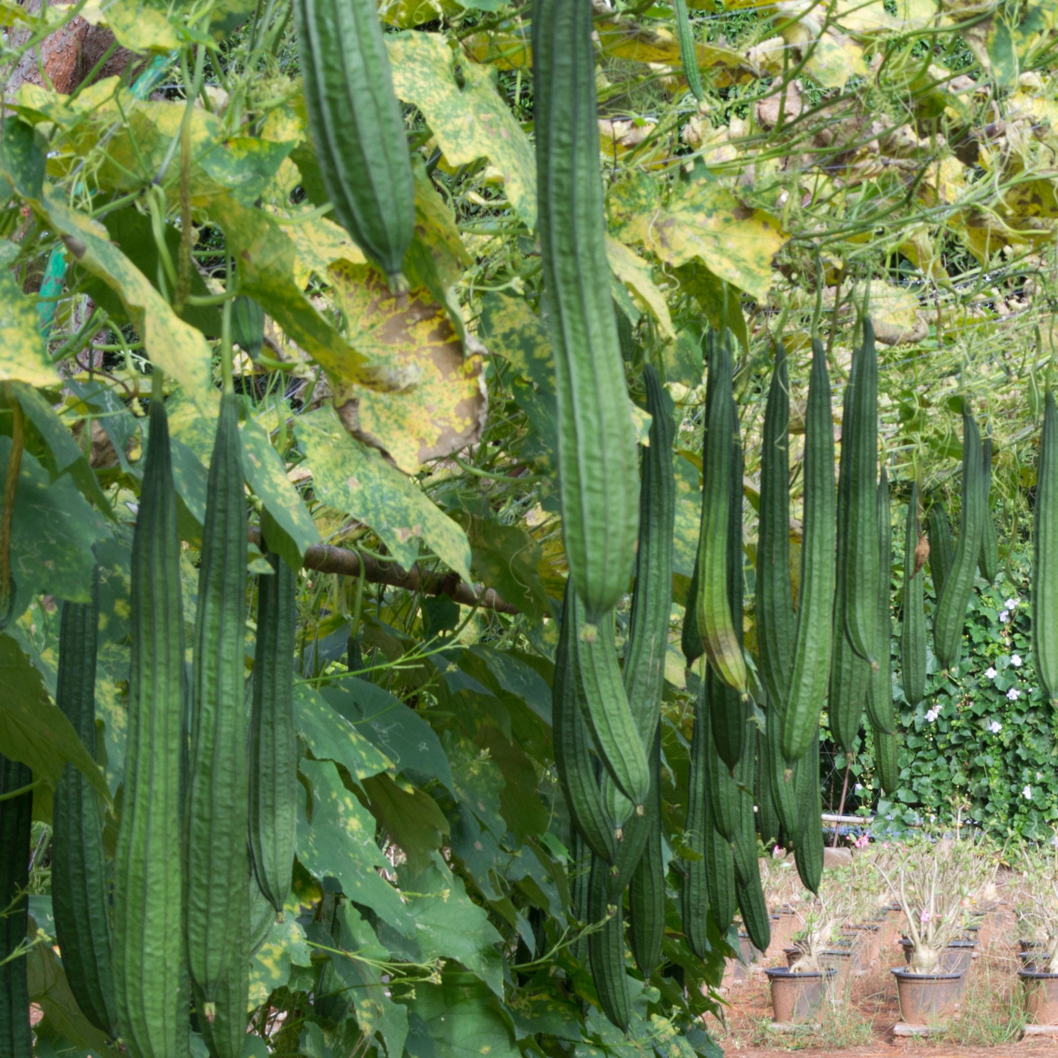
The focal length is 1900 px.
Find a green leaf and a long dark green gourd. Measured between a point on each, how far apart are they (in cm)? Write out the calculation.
Green leaf: at (135, 296), depth ≈ 116.2 cm
Long dark green gourd: at (220, 723), depth ≈ 124.6 cm
Difference across the image ≈ 27.2 cm
Depth difference = 124.6 − 116.2 = 8.4 cm
Total distance = √(difference across the image² + depth difference²) = √(27.2² + 8.4²) = 28.5 cm
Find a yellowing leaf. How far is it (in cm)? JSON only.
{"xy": [419, 365], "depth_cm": 140.2}
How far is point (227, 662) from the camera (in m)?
1.24
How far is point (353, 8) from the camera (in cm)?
107.4
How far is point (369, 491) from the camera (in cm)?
153.1
